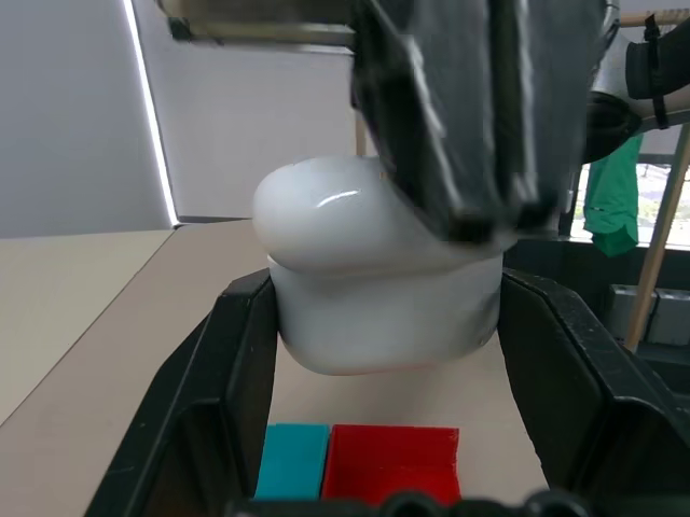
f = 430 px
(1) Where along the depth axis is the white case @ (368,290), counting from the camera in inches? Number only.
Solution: 3.3
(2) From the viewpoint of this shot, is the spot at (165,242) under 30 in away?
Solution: Yes.
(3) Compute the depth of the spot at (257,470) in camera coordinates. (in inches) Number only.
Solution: 2.8
